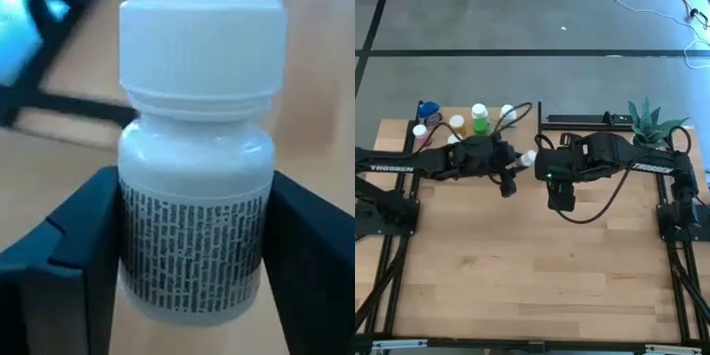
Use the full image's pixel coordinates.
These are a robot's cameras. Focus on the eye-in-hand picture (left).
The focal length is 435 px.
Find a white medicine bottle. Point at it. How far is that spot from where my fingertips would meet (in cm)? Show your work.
Where the fingertips would meet: at (198, 192), depth ≈ 11.0 cm
White medicine bottle: at (197, 188), depth ≈ 9.1 cm
Forward = object depth - fingertip depth = 9.1 - 11.0 = -1.9 cm
Right of the fingertips ≈ -0.2 cm
Down from the fingertips ≈ -0.4 cm
Total distance = sqrt(forward^2 + right^2 + down^2) = sqrt((-1.9)^2 + (-0.2)^2 + (-0.4)^2) = 2.0 cm
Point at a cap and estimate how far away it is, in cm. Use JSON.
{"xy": [201, 39], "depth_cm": 8.5}
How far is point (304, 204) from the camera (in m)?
0.08
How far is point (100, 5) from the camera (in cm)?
52.2
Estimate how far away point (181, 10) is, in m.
0.09
